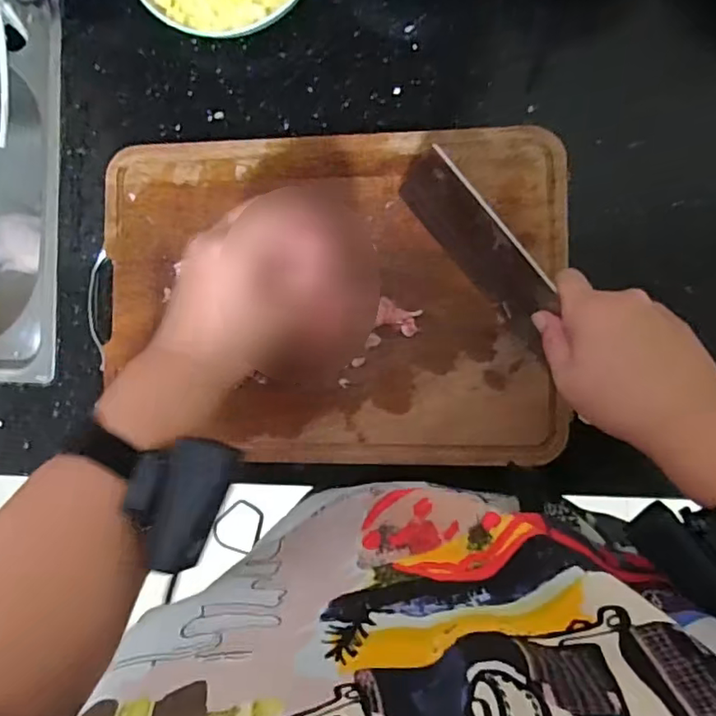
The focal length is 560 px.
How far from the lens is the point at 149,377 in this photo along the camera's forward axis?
1.059 ft

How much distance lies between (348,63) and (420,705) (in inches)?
19.73

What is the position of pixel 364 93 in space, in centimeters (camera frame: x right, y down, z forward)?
(0.6, -24.0, 51.1)

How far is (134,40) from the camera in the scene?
53.3cm

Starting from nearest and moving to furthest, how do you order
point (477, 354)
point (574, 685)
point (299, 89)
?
1. point (574, 685)
2. point (477, 354)
3. point (299, 89)

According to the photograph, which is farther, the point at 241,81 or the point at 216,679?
the point at 241,81

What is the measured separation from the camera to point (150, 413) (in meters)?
0.313

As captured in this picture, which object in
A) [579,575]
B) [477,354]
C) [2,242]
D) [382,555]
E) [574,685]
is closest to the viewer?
[574,685]

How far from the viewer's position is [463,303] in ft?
1.532

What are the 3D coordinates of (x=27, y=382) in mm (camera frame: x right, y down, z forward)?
(-315, 23, 536)

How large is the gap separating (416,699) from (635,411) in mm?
204

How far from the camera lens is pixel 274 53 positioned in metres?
0.517

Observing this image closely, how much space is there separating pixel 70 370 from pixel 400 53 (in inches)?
16.80

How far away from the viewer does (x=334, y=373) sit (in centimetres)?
48.2

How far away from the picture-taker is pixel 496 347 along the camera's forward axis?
0.465 metres

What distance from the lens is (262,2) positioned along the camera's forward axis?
1.592 feet

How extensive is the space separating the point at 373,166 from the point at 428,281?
0.110 meters

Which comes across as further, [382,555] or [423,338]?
[423,338]

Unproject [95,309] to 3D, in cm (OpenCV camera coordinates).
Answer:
(-24.2, -4.5, 51.9)

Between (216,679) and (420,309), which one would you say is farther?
(420,309)

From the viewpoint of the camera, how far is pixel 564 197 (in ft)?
1.512

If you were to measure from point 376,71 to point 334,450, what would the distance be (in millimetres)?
343

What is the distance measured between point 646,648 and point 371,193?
1.251 ft
